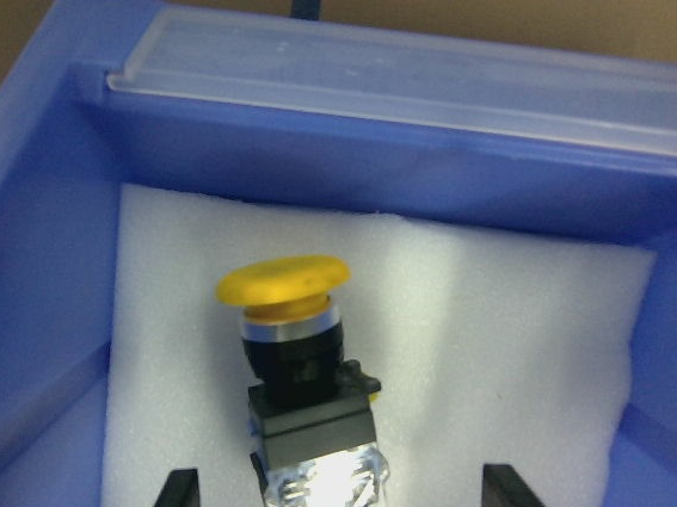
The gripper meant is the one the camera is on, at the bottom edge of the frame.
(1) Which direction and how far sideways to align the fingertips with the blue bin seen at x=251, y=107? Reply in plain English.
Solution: I'd say 2.4 centimetres to the left.
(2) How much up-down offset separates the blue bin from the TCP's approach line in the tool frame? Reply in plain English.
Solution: It's 10.6 centimetres up.
